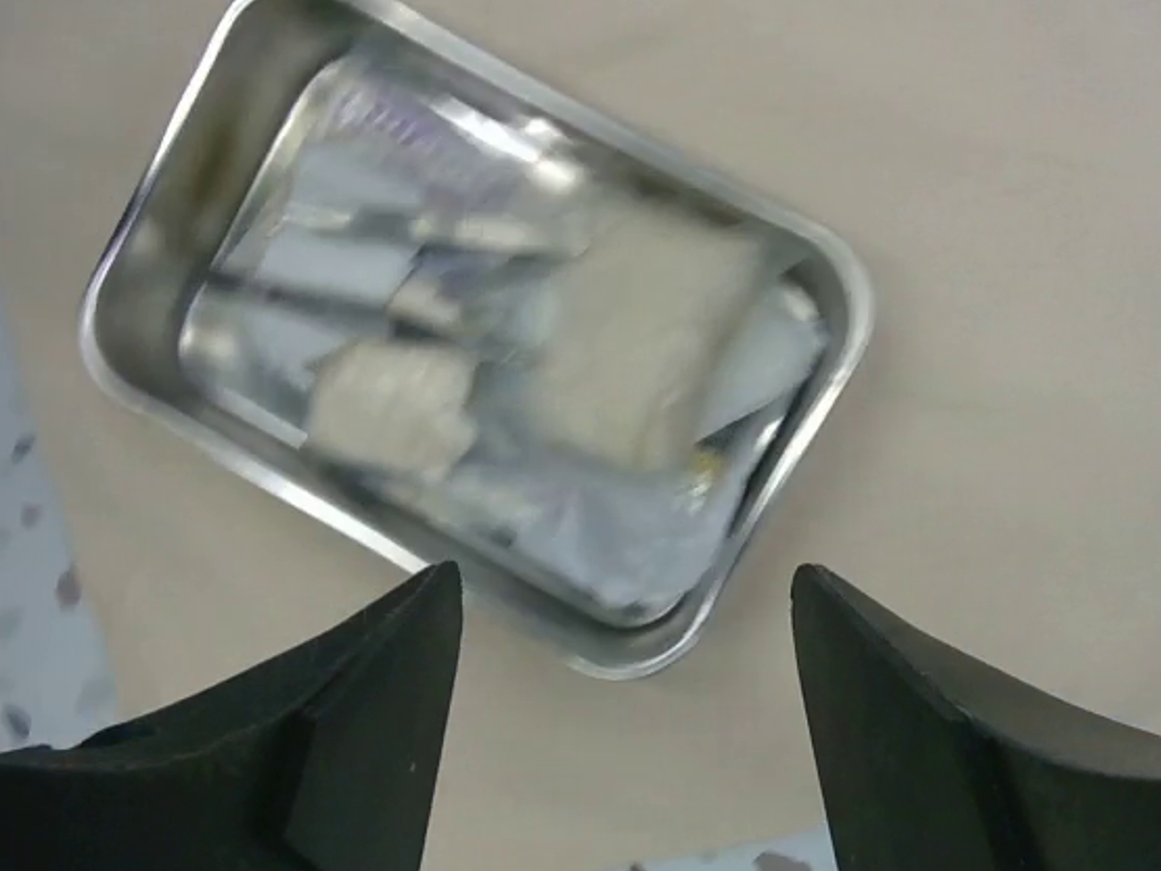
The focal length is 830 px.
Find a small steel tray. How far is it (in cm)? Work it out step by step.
Position in the image: (293, 21)
Edge pixels: (162, 140), (776, 491)
Size in the image = √((776 - 162)² + (491 - 140)²) = 707 px
Actual size ≈ 24.5 cm
Depth = focal length · actual size / size in the image = 830 · 24.5 / 707 = 28.8 cm
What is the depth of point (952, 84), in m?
0.293
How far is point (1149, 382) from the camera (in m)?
0.291
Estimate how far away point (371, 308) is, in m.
0.312
